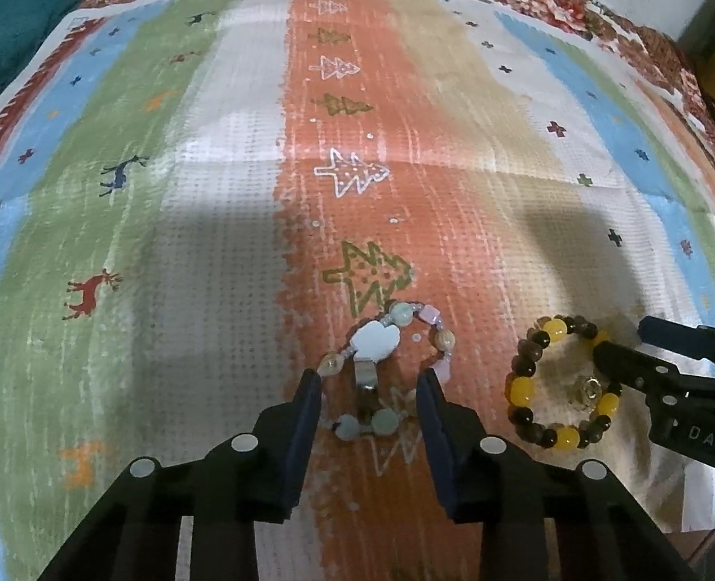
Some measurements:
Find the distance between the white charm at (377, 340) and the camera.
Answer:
Looks like 0.145 m.
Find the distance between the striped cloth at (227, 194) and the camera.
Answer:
Looks like 0.171 m.
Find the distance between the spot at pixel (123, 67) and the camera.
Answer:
Looks like 0.224 m.
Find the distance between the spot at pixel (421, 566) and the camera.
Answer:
Looks like 0.107 m.
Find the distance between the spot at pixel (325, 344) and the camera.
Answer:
Looks like 0.144 m.
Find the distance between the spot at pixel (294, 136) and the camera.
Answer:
Looks like 0.196 m.
